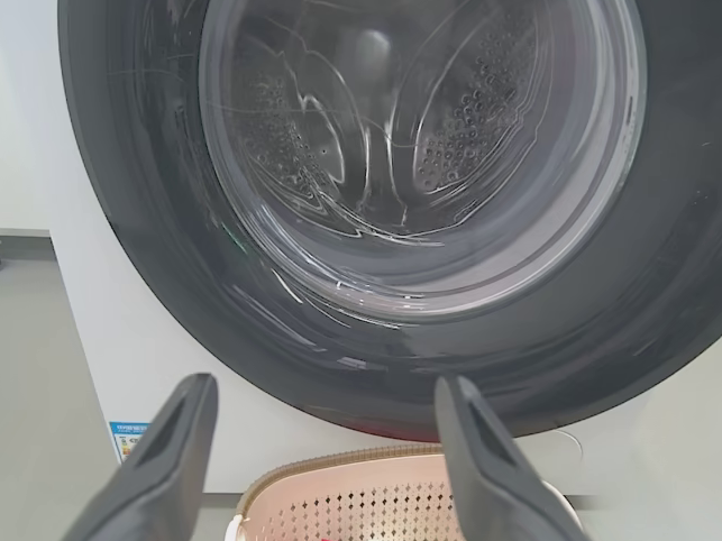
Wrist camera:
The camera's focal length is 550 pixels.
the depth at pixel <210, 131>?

44.0 cm

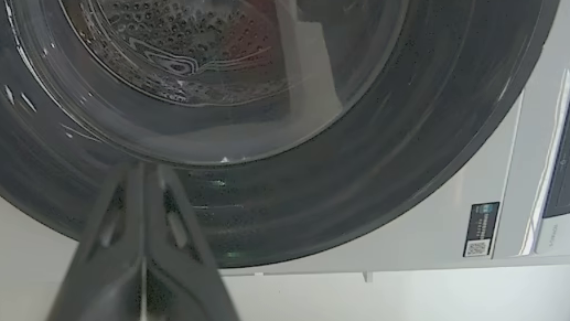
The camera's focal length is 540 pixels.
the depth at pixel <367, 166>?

43.4 cm

